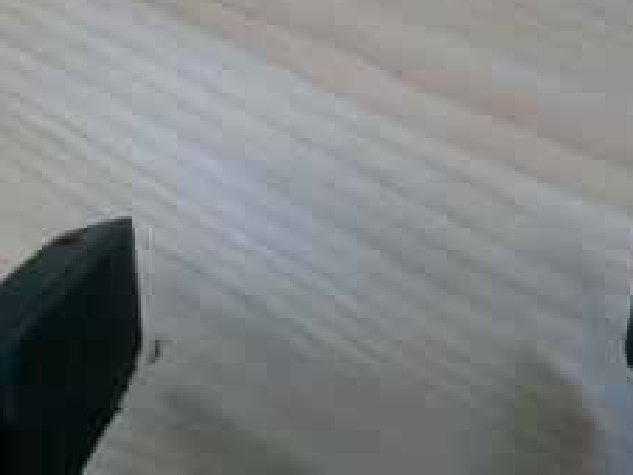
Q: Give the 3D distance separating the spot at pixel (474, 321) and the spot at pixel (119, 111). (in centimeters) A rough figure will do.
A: 9
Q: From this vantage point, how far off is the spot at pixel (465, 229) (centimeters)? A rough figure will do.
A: 13
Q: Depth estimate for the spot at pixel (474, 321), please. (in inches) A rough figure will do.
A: 5
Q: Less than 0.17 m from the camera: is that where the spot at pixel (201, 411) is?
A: Yes
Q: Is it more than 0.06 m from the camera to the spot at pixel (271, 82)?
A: Yes
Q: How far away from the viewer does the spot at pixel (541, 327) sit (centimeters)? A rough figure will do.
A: 12
